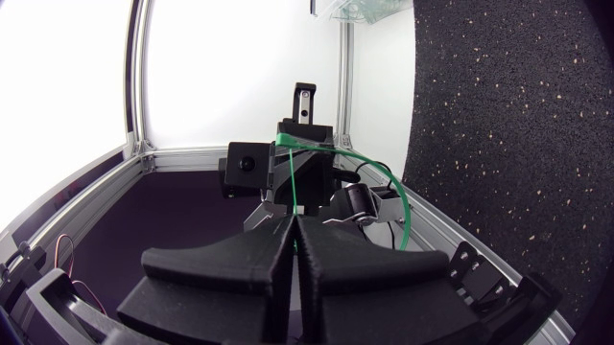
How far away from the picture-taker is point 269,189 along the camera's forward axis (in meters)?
0.214

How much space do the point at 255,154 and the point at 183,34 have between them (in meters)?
0.689

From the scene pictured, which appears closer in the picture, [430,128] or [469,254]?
[469,254]

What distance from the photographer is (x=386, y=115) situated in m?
0.536

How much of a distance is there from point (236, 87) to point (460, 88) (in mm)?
656

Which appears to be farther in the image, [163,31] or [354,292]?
[163,31]

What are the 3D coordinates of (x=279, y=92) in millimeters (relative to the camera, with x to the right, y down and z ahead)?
(-64, -241, 732)

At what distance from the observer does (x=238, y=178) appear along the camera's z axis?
8.27 inches

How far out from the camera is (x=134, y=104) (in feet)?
1.940

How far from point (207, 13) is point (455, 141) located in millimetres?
813

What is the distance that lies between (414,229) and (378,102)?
1.173ft

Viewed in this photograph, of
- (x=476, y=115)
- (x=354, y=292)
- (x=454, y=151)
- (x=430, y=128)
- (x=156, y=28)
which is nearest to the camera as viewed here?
(x=354, y=292)

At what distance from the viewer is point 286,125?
18.5cm

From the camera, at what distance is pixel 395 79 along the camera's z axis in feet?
1.561

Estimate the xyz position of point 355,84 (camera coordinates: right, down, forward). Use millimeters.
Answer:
(197, -264, 698)

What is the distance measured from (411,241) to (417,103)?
0.309 metres

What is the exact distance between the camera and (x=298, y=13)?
651 mm

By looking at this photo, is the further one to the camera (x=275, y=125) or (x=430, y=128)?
(x=275, y=125)

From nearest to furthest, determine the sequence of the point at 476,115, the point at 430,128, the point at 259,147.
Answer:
the point at 259,147, the point at 476,115, the point at 430,128

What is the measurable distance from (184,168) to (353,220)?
1.989 ft

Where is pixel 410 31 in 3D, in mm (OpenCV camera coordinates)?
(256, -299, 385)

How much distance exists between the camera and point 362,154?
0.682 meters

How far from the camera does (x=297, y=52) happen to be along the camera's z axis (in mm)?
698
